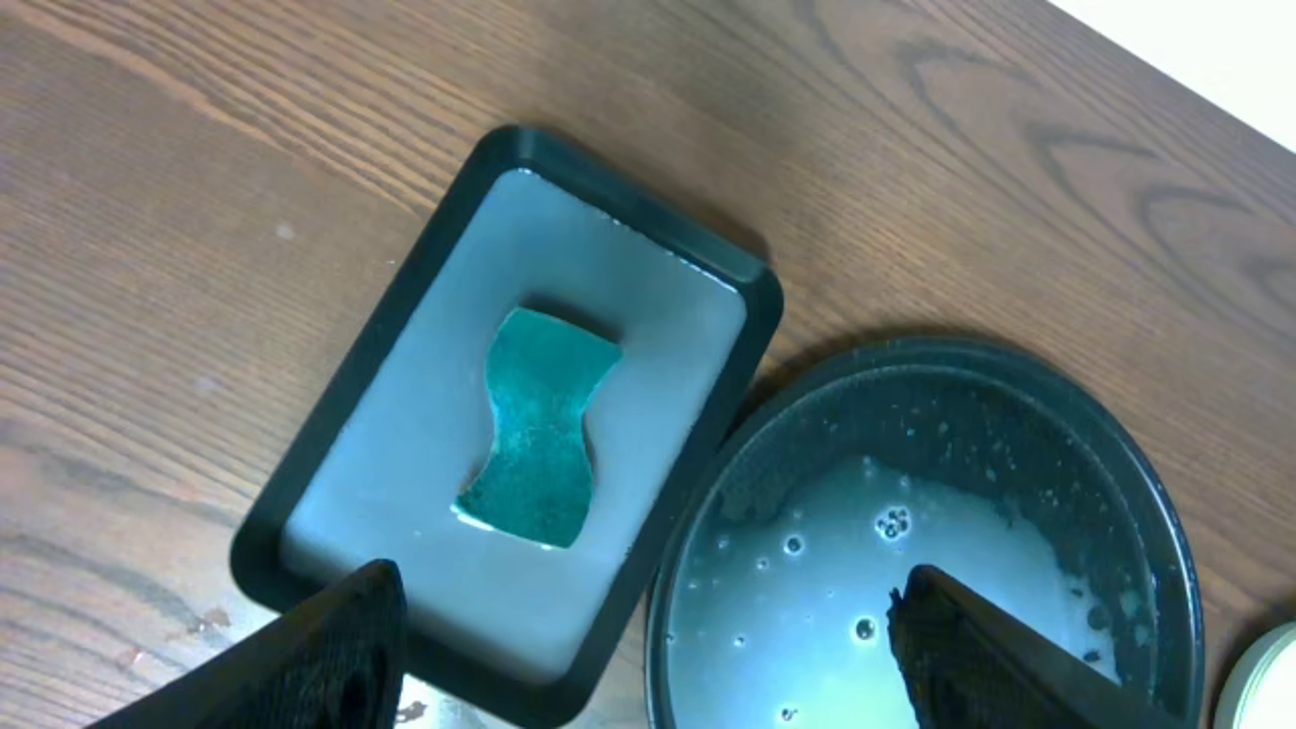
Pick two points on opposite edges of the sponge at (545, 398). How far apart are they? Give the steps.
Physical size ≈ 11.7 cm
Opposite edges: (516, 536), (562, 320)
Size in pixels = sqrt((562 - 516)^2 + (536 - 320)^2) = 221 px
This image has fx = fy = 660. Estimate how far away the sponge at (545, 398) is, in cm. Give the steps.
Depth = focal length * physical size / size in pixels = 660 * 11.7 / 221 = 34.9 cm
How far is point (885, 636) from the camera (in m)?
0.393
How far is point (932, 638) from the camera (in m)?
0.086
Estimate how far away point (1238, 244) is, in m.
0.476
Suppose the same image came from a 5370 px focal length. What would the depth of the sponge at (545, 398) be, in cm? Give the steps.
Depth = focal length * physical size / size in pixels = 5370 * 11.7 / 221 = 284.3 cm
